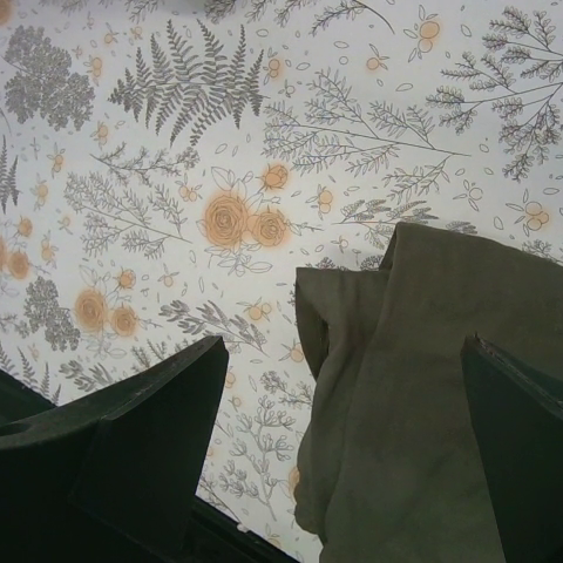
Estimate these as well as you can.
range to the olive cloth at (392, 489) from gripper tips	18 cm
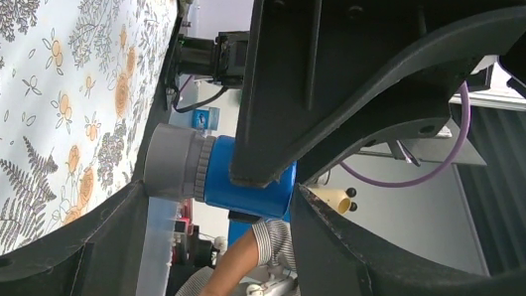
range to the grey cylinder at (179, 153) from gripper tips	2 cm
